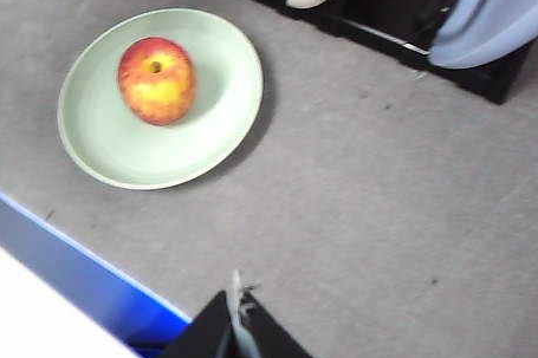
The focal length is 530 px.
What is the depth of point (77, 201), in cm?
50.3
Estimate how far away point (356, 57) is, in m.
0.515
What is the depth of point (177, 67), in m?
0.466
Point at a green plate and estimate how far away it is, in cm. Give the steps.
Position in the image: (129, 153)
Endpoints: (65, 146), (255, 51)
Apparent span = √((255 − 65)² + (146 − 51)²) = 212 px
Physical span ≈ 20.0 cm
Distance = focal length × physical span ÷ apparent span = 530 × 20.0 ÷ 212 = 50.0 cm
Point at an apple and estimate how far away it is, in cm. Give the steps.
Position in the image: (156, 70)
Endpoints: (143, 39), (171, 121)
Apparent span = √((171 − 143)² + (121 − 39)²) = 87 px
Physical span ≈ 7.5 cm
Distance = focal length × physical span ÷ apparent span = 530 × 7.5 ÷ 87 = 45.7 cm
